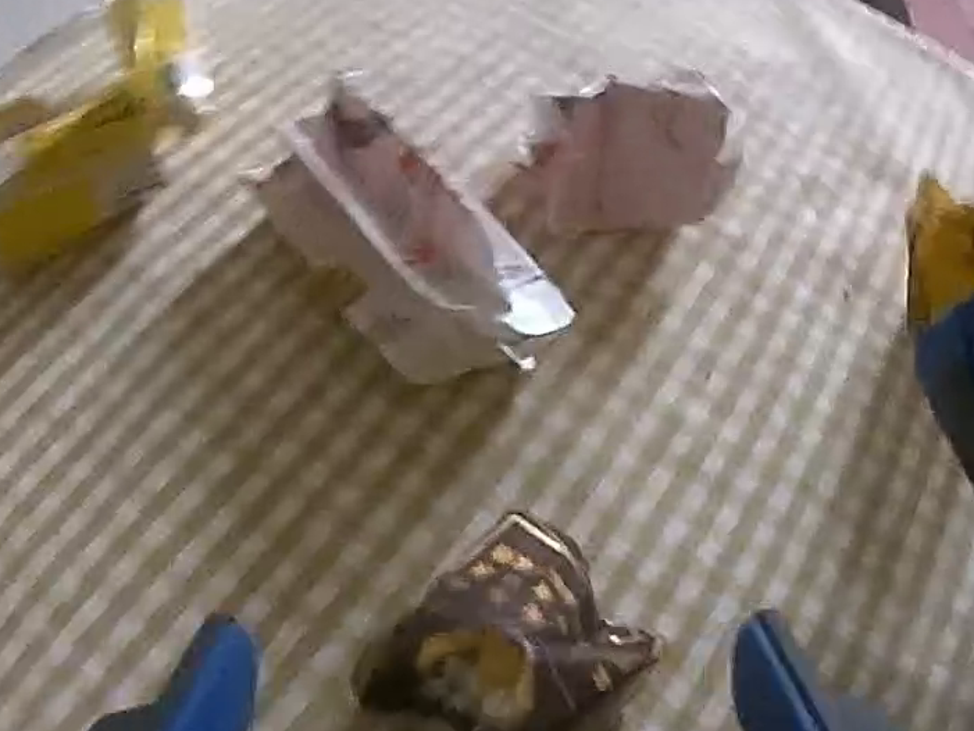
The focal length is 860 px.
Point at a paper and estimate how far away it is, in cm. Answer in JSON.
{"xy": [453, 296], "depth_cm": 20.5}
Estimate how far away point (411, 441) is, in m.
0.220
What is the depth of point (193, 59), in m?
0.244
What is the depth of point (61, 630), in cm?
18.1
